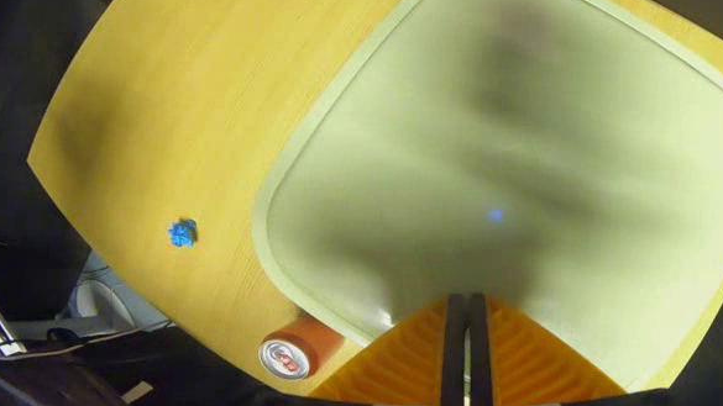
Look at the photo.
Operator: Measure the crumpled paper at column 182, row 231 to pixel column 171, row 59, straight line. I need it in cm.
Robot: The distance is about 28.2 cm.
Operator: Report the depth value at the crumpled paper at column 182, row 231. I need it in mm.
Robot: That's 488 mm.
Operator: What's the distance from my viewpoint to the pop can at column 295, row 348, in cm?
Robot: Its depth is about 32.9 cm.
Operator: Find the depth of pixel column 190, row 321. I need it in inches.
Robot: About 19.6 in from the camera.
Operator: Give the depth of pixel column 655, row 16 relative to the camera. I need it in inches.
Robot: Depth: 13.9 in.
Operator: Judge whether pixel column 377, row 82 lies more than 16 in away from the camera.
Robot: No.
